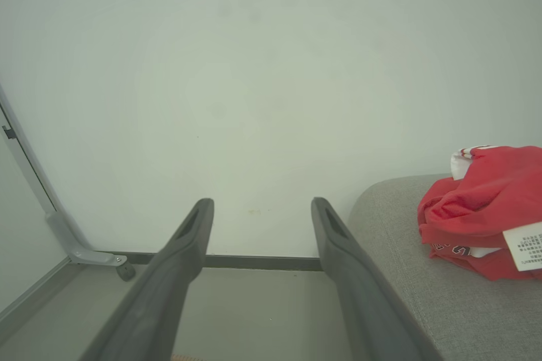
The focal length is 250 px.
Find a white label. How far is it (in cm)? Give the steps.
Pixel: (532, 246)
Edges: (523, 226), (540, 268)
Apparent size = sqrt((540 - 523)**2 + (268 - 226)**2) = 45 px
Physical size ~ 3.0 cm
Distance from the camera = focal length * physical size / apparent size = 250 * 3.0 / 45 = 16.7 cm
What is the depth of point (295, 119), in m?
0.520
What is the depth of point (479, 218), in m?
0.186
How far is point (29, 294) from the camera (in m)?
0.667
